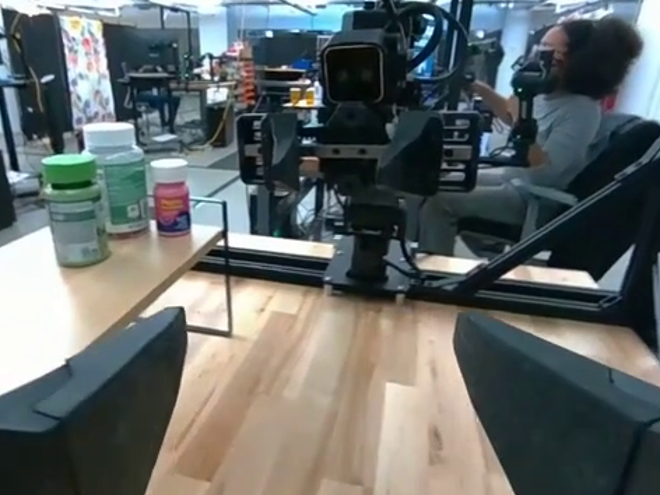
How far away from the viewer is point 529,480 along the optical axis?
8.3 cm

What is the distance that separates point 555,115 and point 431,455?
1434 millimetres

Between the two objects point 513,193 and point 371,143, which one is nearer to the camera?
point 371,143

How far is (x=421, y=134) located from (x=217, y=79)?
492.0cm

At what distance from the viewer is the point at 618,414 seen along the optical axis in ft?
0.21

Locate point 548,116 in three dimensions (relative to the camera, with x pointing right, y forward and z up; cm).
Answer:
(72.0, 156.8, 43.3)

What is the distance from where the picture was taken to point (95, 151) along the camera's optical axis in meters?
0.43

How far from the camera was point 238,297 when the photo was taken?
66.9cm

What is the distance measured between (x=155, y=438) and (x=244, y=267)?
0.66 meters

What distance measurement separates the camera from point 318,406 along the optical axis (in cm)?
46.8

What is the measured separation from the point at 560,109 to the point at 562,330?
1151 millimetres

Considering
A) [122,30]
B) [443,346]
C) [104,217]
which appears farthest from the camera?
[122,30]

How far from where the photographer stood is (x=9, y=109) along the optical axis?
3445 millimetres

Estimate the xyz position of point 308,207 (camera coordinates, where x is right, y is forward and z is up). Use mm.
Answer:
(-136, 2712, 237)

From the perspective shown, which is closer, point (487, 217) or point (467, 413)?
point (467, 413)

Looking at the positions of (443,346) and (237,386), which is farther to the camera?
(443,346)

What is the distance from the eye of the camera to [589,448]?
7.0 centimetres

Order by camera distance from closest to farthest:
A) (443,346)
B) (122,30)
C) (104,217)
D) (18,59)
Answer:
1. (104,217)
2. (443,346)
3. (18,59)
4. (122,30)

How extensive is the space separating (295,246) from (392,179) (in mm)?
531

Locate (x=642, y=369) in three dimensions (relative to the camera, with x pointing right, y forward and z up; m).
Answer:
(0.368, 0.565, -0.145)

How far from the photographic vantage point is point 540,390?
80 millimetres

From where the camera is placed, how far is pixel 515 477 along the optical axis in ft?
0.28

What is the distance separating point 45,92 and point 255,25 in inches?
83.41
